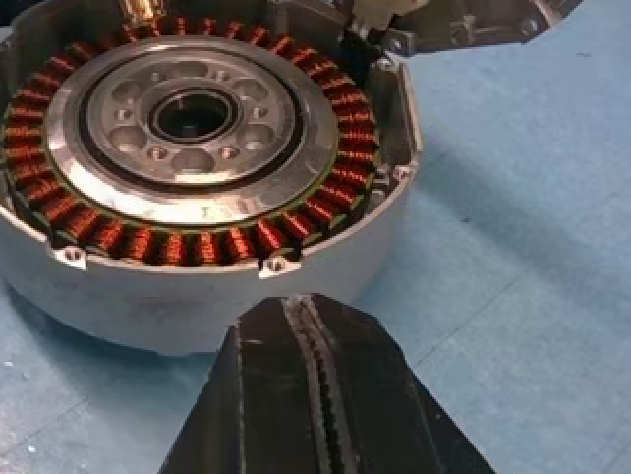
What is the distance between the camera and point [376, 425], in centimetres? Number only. 7.4
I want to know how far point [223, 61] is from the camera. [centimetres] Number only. 17.8
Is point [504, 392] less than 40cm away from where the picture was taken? Yes.
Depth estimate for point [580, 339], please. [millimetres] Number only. 174
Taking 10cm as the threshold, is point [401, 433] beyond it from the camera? No.
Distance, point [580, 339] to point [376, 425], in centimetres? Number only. 11.2
